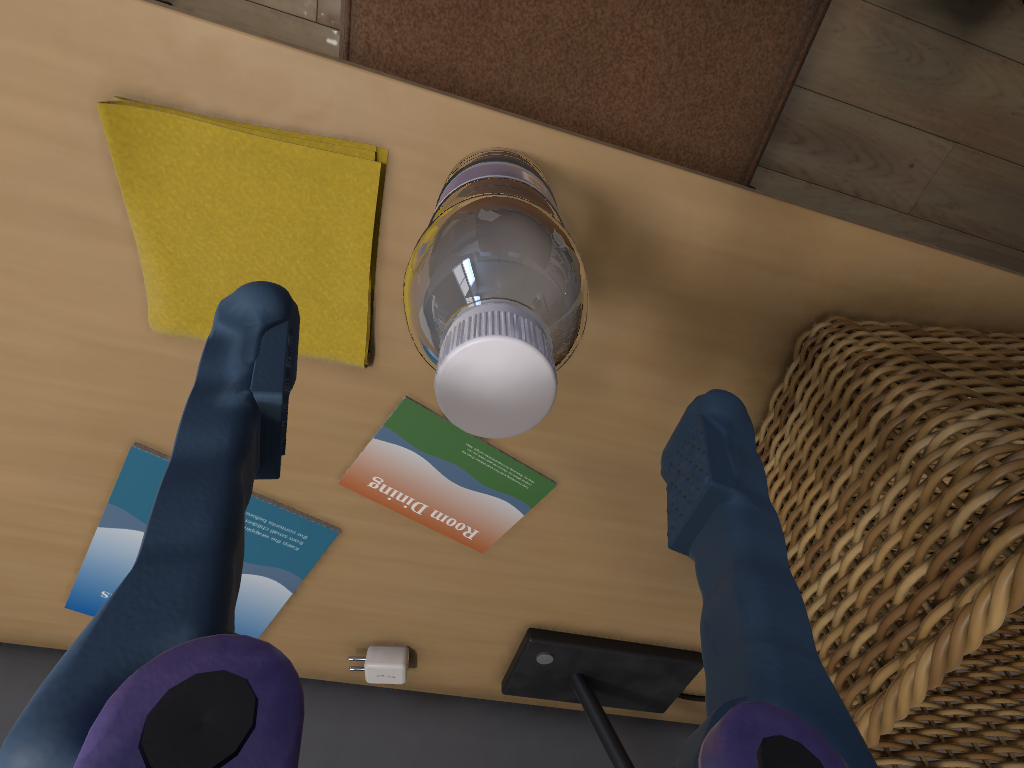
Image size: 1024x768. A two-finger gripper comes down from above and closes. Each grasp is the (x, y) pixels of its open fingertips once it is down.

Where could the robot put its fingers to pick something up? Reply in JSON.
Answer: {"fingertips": [[405, 331], [586, 330]]}

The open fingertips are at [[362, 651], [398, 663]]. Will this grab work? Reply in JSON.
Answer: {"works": false, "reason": "too_narrow"}

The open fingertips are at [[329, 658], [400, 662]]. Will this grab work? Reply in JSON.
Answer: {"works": false, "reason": "finger_hits_object"}

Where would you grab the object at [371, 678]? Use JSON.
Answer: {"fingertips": [[345, 647], [413, 666]]}

